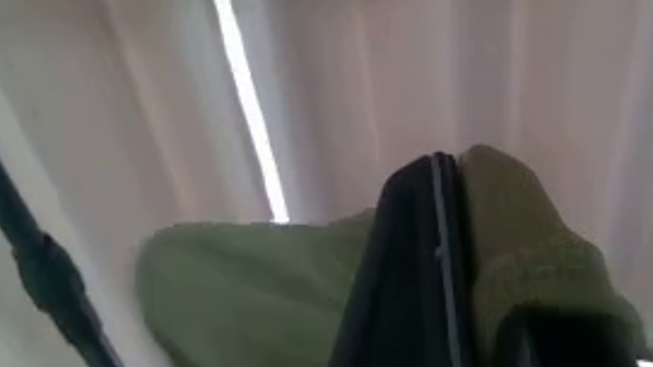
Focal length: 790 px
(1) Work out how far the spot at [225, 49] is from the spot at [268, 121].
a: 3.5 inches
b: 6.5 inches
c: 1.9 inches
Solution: a
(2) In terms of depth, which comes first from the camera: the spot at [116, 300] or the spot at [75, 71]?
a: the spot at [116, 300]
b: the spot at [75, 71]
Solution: b
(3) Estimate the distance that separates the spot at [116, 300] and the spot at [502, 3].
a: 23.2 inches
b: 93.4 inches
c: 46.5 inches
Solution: a
